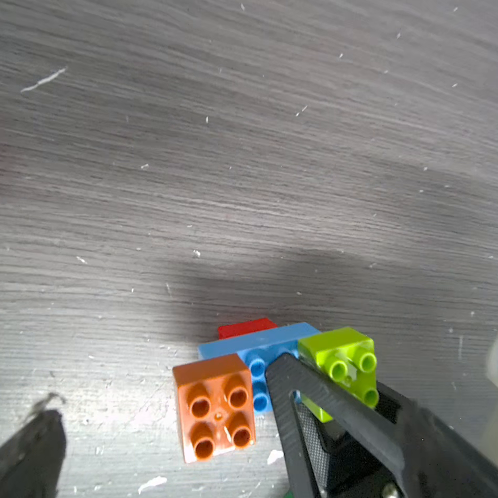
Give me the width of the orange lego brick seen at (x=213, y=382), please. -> Probably around 32mm.
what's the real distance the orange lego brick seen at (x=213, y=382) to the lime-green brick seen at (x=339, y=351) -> Close to 60mm.
